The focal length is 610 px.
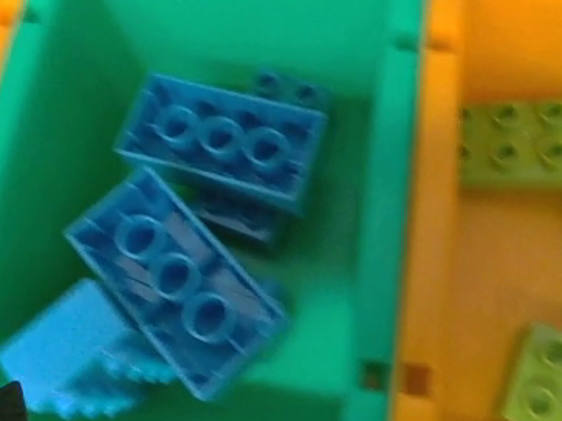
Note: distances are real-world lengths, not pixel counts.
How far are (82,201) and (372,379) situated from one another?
126 mm

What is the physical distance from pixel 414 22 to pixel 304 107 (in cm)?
6.2

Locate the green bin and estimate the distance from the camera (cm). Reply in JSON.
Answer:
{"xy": [384, 124], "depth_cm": 15.7}

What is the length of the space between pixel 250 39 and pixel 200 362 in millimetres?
112

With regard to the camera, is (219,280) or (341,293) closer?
(219,280)

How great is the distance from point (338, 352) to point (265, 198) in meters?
0.062

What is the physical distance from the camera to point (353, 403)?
13.7 cm

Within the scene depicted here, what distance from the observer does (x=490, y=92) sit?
8.48 inches

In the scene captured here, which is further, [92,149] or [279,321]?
[92,149]

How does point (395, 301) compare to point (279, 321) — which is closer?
point (395, 301)

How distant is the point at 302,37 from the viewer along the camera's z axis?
207 millimetres

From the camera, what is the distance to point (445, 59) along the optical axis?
16.0 cm

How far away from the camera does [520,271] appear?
0.214m

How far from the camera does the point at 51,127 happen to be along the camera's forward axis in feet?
0.641

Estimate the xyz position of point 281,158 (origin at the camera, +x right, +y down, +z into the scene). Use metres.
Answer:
(0.000, -0.017, 0.194)

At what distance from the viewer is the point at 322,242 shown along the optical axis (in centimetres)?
22.8

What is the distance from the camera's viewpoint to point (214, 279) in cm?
17.5

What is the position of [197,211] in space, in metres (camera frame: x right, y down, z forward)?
(-0.029, 0.000, 0.216)
